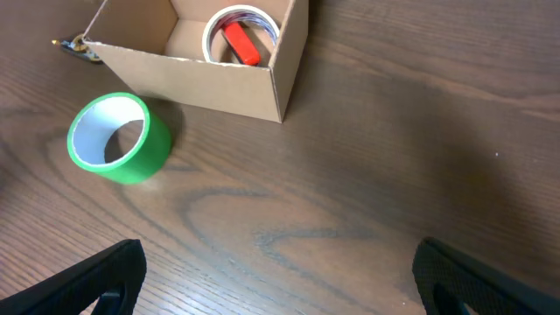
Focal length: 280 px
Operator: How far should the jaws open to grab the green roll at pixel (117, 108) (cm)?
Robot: 10 cm
